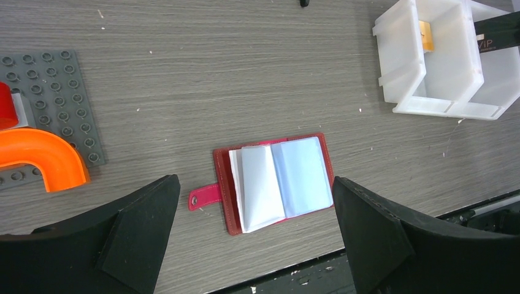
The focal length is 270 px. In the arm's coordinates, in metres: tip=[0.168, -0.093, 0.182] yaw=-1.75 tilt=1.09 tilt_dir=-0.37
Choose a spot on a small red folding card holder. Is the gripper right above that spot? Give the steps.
Small red folding card holder: pixel (219, 192)
Where the gripper would land: (206, 189)
Gap right in the picture ≈ 0.016 m
Gap up in the picture ≈ -0.003 m
Picture right, in the arm's axes = (cos(yaw), sin(yaw)) = (cos(-1.75), sin(-1.75)) = (-0.178, -0.984)
Picture up, in the arm's axes = (-sin(yaw), cos(yaw)) = (0.984, -0.178)
Move = gap right × picture right + gap up × picture up = 0.016 × (-0.178, -0.984) + (-0.003) × (0.984, -0.178) = (-0.006, -0.015) m
Goal = tip + move = (0.168, -0.093) + (-0.006, -0.015) = (0.162, -0.108) m
Length of the move = √((-0.006)² + (-0.015)²) = 0.016 m
Lined up (within 0.02 m)? 0.016 < 0.02, so yes
